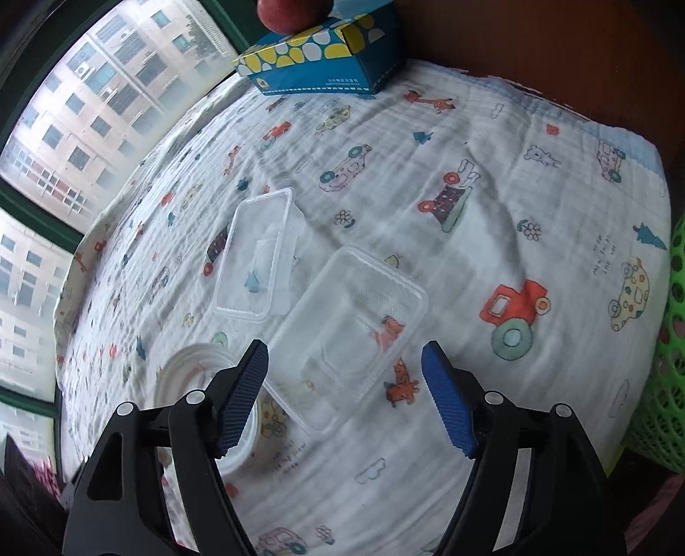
the surface at (x=385, y=284) z-depth ... 15 cm
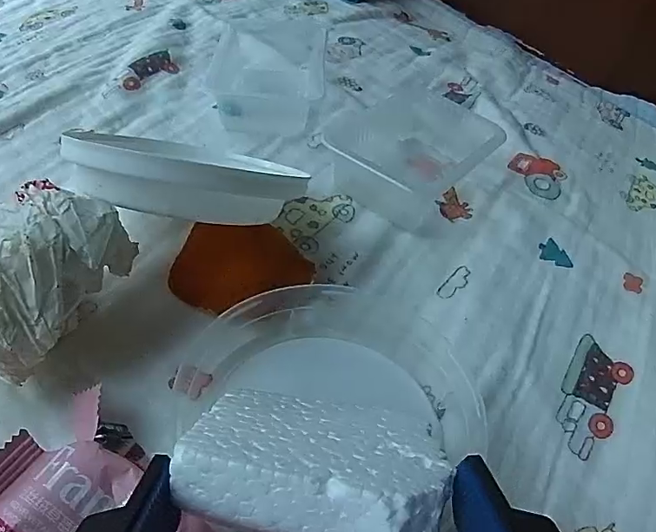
the surface at (x=509, y=58) z-depth ... 39 cm
